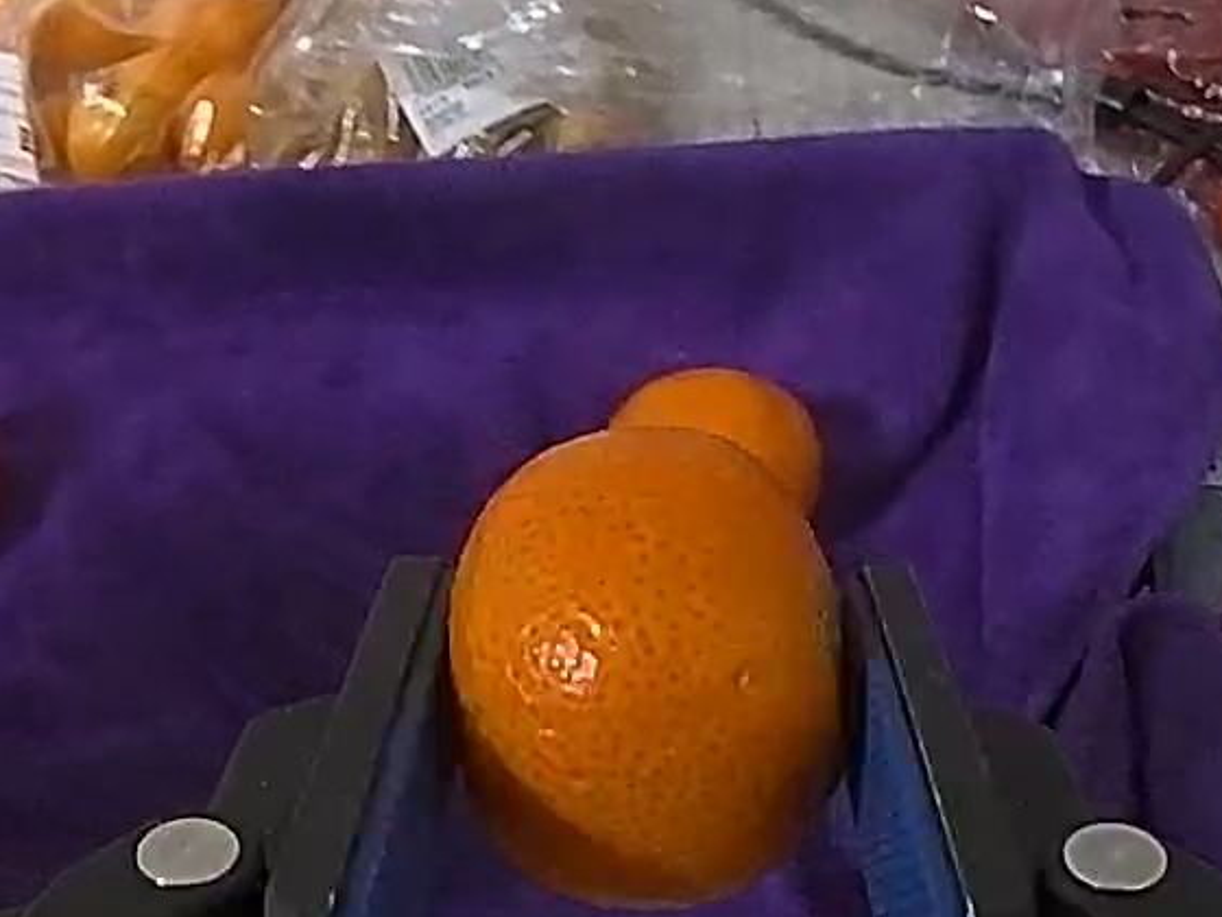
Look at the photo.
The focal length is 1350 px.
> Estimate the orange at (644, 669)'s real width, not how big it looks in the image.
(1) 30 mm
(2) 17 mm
1
